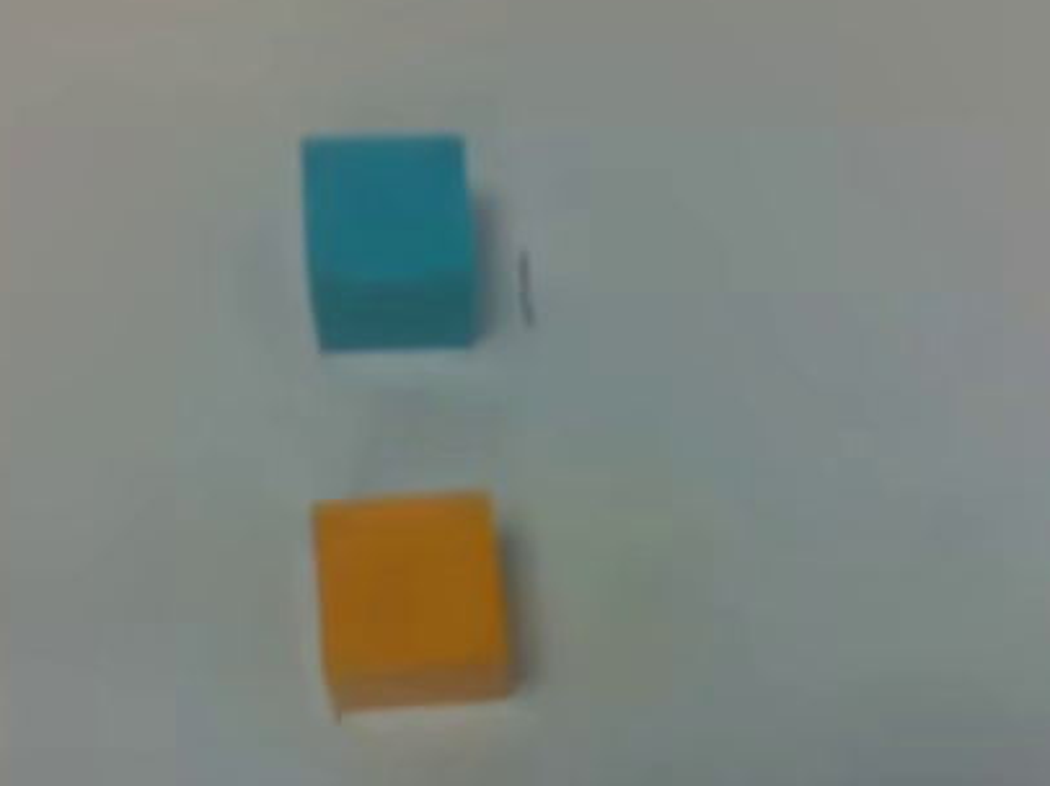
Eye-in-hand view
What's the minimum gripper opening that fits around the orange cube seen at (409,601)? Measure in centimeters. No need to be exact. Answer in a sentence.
The real width of the orange cube seen at (409,601) is roughly 4 centimeters.
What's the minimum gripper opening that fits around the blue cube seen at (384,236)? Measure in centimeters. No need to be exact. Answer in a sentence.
The real width of the blue cube seen at (384,236) is roughly 4 centimeters.
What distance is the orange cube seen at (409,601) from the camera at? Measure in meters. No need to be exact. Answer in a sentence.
The orange cube seen at (409,601) sits 0.34 meters from the camera.
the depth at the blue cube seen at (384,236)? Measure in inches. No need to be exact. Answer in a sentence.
The blue cube seen at (384,236) lies at roughly 15 inches from the camera.
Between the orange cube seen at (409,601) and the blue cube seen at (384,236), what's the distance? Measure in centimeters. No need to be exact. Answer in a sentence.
The distance separating the orange cube seen at (409,601) and the blue cube seen at (384,236) is roughly 9 centimeters.
